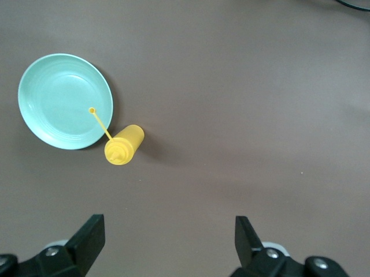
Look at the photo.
[request] Tell me how wide the mint-green plate at column 57, row 98 is. [m]
[reply] 0.199
[request] For this photo, is the yellow squeeze bottle at column 123, row 146 or the mint-green plate at column 57, row 98 closer to the camera?
[reply] yellow squeeze bottle
[request] How far is it from the mint-green plate at column 57, row 98 over to the yellow squeeze bottle at column 123, row 146 (m)?
[reply] 0.240
